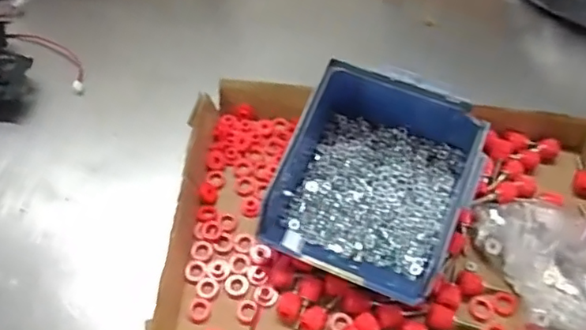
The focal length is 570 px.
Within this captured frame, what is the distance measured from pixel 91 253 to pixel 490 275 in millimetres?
293

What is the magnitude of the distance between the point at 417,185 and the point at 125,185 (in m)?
0.238

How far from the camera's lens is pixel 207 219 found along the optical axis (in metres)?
0.427

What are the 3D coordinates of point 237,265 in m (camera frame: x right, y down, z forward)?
(-0.040, 0.072, 0.409)

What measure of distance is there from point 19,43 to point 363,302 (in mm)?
386

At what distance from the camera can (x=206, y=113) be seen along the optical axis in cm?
45.9

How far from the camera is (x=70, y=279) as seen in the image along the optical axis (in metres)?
0.415

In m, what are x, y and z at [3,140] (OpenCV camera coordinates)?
(-0.243, -0.021, 0.480)

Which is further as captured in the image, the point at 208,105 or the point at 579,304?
the point at 208,105

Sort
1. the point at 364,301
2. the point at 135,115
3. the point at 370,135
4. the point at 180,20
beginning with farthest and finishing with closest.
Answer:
the point at 180,20
the point at 135,115
the point at 370,135
the point at 364,301

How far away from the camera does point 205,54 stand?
58.4 centimetres

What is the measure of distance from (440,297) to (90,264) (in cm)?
25.4

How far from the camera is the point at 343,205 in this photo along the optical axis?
423mm

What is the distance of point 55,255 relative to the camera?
1.384ft

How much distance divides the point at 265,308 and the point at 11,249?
0.636 feet

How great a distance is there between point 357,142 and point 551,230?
0.155 metres

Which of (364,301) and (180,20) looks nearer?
(364,301)

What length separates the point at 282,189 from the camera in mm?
421

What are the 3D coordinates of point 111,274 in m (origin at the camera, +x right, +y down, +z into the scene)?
(-0.135, 0.082, 0.427)

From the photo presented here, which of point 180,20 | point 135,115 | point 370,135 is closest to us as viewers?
point 370,135

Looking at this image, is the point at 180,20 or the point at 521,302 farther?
the point at 180,20

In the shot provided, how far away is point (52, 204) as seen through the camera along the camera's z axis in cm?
44.5

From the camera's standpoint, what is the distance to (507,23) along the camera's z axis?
1.893 ft
